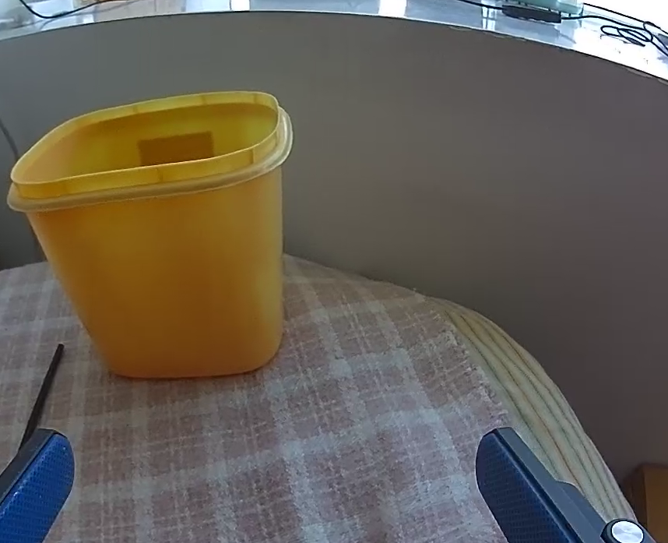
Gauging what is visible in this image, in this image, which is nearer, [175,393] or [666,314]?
[175,393]

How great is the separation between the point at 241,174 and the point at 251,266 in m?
0.05

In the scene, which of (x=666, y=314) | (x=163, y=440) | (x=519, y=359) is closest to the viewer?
(x=163, y=440)

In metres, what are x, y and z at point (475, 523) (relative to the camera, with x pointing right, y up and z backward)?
(0.070, -0.117, -0.199)

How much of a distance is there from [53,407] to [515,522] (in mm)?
266

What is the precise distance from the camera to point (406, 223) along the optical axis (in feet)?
1.28

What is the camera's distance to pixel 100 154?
10.60 inches

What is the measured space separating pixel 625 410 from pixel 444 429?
1.081 feet

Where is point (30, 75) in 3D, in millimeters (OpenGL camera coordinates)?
(-307, 211, -397)

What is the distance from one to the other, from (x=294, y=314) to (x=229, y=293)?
94 millimetres

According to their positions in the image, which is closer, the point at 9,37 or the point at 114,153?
the point at 114,153

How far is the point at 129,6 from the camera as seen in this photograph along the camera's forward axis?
468 mm

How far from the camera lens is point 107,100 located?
396mm

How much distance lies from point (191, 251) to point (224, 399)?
0.328ft

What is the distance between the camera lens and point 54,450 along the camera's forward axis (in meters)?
0.09

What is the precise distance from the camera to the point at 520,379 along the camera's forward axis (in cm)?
27.8

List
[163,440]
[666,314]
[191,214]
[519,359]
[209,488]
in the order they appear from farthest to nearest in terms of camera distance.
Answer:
[666,314], [519,359], [163,440], [209,488], [191,214]

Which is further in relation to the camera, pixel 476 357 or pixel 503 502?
pixel 476 357

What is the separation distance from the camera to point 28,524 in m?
0.07

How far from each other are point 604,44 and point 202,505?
48.2cm

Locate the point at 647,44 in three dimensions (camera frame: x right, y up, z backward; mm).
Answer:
(428, 304, -490)

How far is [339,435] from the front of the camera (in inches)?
9.66

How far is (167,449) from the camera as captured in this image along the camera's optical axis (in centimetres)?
23.4
